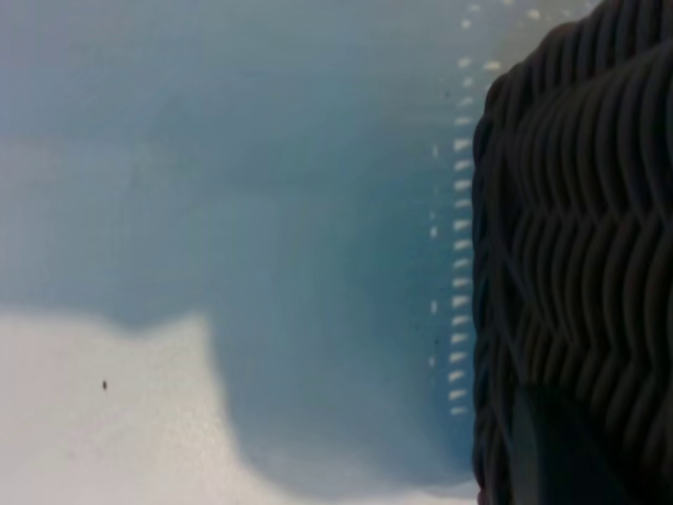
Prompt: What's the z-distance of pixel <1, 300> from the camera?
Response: 134 mm

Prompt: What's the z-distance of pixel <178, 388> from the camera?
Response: 143 mm

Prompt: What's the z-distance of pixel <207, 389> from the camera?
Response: 145 mm

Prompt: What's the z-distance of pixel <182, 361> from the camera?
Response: 143 mm

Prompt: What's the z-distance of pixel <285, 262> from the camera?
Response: 145 mm

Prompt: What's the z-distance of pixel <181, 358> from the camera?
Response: 143 mm

